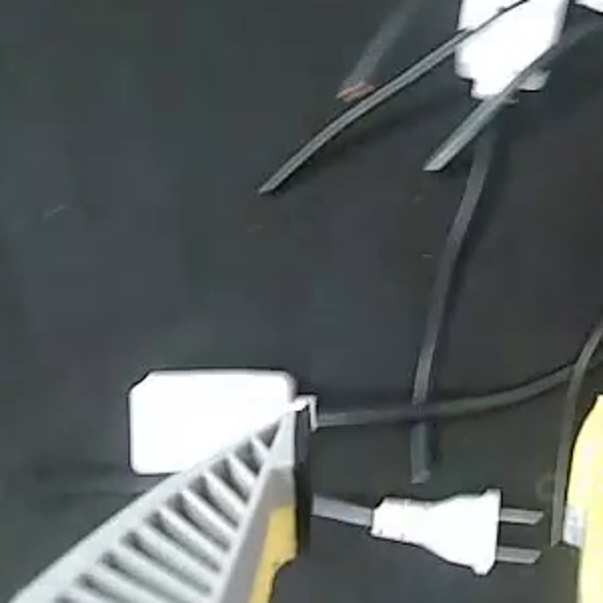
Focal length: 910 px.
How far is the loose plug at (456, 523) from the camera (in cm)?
29.0
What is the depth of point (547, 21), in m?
0.303
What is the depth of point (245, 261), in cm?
32.4
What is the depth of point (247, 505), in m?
0.107
